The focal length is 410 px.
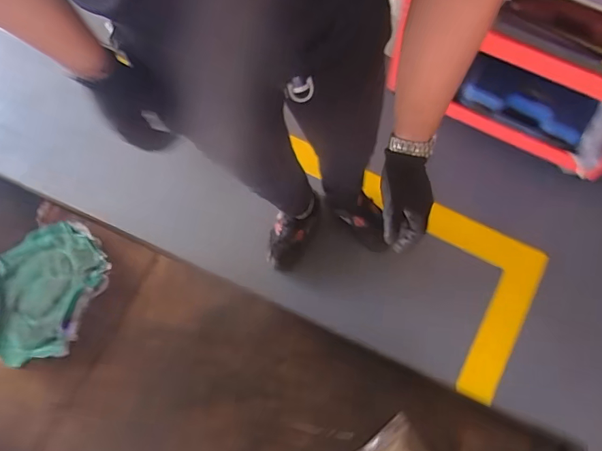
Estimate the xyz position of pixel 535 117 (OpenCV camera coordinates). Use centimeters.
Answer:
(71.2, -32.7, 121.2)

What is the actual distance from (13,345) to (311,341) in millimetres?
320

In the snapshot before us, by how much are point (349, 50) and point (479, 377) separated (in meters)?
1.007

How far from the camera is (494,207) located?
1.571m

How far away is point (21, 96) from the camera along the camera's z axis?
158.1 cm

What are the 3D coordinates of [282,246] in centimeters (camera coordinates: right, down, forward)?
(-5.2, 6.8, 130.0)

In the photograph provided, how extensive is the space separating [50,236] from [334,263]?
93.9 cm

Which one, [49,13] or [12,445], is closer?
[12,445]

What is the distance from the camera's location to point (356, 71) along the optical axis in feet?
3.796

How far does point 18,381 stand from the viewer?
0.461 meters

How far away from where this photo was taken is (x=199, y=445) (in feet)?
1.416

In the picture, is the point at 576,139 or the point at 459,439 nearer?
the point at 459,439

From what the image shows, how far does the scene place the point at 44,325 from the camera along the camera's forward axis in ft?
1.485

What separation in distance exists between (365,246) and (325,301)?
0.230m

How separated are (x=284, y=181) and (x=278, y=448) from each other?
0.746 meters

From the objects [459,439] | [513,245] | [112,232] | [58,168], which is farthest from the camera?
[58,168]

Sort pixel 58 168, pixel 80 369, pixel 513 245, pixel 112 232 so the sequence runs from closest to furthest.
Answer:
pixel 80 369
pixel 112 232
pixel 513 245
pixel 58 168

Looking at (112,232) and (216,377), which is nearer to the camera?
(216,377)

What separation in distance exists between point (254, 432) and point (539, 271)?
1141 mm

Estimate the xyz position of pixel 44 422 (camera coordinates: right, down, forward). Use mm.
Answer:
(-269, 209, 448)

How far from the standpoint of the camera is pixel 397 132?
56.8 cm

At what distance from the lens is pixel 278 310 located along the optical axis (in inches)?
18.87

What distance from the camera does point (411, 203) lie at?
0.578m
